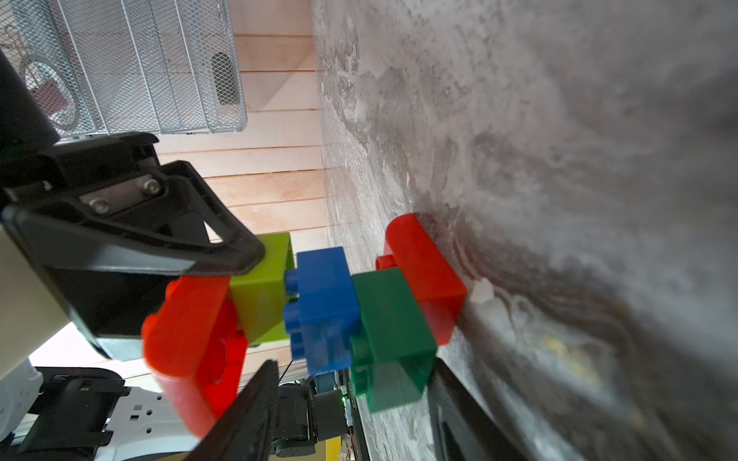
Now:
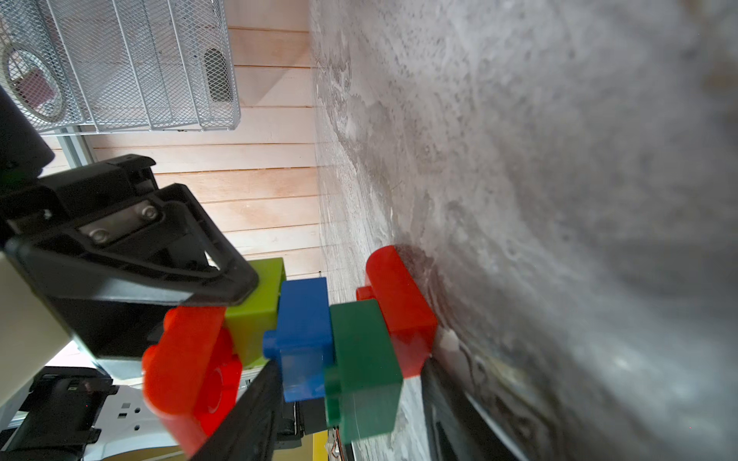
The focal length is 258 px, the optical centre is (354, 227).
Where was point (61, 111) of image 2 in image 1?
[75, 120]
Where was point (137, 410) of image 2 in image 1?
[149, 413]
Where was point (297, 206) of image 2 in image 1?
[305, 209]
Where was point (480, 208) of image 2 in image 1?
[514, 126]
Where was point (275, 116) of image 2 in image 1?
[281, 119]
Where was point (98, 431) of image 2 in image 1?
[110, 433]
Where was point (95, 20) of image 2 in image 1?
[107, 32]
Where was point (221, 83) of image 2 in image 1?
[228, 85]
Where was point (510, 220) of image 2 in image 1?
[553, 123]
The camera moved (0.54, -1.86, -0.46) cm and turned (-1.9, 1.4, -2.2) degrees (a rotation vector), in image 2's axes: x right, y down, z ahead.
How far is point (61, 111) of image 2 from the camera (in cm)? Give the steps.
Same point in image 1: (75, 120)
Lens distortion: small, but non-square pixels can throw off triangulation
Depth by eye ≈ 39.4 cm
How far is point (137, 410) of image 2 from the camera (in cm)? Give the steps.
Same point in image 1: (149, 413)
Lens distortion: small, but non-square pixels can throw off triangulation
Depth by eye ≈ 31.2 cm
